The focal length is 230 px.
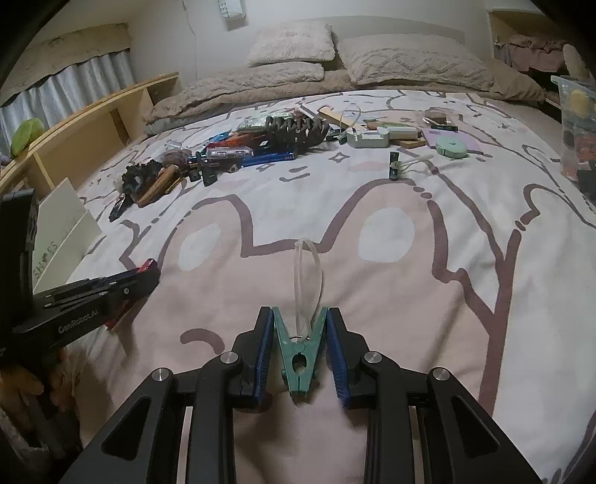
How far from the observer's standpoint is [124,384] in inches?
4.30

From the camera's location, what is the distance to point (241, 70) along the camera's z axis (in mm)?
725

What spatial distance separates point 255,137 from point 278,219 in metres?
0.234

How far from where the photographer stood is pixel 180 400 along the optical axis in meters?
0.062

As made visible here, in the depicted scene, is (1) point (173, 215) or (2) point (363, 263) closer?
(2) point (363, 263)

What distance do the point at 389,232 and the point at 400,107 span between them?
484 millimetres

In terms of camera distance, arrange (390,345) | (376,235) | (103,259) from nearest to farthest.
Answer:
(390,345) → (376,235) → (103,259)

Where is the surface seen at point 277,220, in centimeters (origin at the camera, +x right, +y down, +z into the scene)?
(-2.0, -3.2, 20.2)

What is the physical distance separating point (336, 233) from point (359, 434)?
0.457 ft

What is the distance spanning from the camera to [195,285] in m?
0.163

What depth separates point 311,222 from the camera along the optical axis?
0.628 ft

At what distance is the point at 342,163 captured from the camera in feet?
0.852

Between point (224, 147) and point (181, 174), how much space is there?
108mm

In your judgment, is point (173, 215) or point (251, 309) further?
point (173, 215)

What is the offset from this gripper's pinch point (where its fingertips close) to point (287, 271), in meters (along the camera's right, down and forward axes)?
(-0.010, -0.027, 0.029)

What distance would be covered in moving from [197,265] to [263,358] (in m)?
0.126

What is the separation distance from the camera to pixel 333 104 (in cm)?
51.8

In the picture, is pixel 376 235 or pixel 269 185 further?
pixel 269 185

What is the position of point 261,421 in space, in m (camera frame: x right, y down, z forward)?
(-0.019, 0.080, 0.090)

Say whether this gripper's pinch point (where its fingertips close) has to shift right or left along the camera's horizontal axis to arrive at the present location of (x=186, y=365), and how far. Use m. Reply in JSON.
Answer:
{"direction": "left", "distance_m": 0.070}

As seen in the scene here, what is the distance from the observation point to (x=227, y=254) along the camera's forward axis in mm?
183

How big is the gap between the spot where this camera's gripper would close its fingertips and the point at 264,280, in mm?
42

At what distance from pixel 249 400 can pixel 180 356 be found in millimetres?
83

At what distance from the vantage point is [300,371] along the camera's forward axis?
10.0cm

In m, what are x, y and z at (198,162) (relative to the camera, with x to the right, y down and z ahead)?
(-0.176, -0.163, 0.346)

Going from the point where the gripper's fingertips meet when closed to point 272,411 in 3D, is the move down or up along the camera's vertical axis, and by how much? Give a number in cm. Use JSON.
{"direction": "down", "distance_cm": 3.8}

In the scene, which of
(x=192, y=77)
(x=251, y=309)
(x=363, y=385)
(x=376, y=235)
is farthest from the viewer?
(x=192, y=77)
